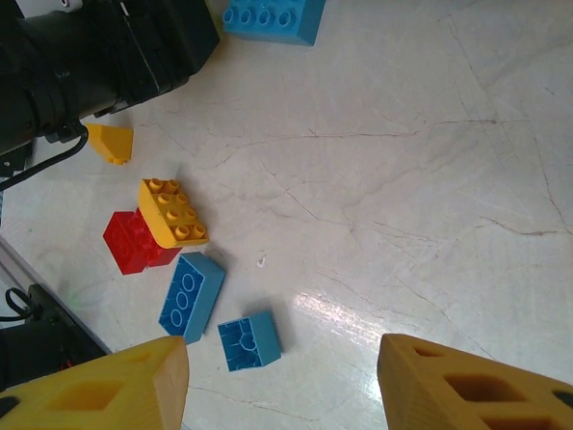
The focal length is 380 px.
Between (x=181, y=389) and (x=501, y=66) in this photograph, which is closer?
(x=181, y=389)

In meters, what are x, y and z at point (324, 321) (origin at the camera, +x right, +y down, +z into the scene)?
(0.023, 0.065, 0.233)

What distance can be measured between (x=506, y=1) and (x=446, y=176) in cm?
8.2

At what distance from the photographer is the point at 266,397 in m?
0.26

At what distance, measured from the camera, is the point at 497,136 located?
0.576ft

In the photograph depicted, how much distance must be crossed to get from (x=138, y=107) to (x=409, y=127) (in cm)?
25.6

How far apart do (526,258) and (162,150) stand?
27.5 cm

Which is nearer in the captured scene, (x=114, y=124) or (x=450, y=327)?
(x=450, y=327)

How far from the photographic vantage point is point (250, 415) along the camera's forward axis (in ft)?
0.89

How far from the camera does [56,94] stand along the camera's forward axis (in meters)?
0.19

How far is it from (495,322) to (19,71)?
254 millimetres

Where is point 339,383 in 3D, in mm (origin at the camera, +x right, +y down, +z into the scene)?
(32, 101, 227)

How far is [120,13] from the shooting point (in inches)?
7.89

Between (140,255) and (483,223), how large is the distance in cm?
25.9

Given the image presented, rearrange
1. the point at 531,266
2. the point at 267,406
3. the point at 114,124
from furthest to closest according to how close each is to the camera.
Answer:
the point at 114,124
the point at 267,406
the point at 531,266

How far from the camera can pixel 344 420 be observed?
22.6cm

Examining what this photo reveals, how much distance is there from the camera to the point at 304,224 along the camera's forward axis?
0.786 feet

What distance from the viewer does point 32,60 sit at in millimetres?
180

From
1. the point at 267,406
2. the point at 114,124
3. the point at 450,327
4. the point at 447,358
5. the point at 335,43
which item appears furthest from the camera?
the point at 114,124

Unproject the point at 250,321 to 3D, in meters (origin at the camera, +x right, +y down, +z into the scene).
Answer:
(-0.023, 0.067, 0.238)

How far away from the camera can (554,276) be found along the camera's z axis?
0.539ft

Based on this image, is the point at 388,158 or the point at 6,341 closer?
the point at 388,158

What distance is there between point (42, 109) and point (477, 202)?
0.720 feet
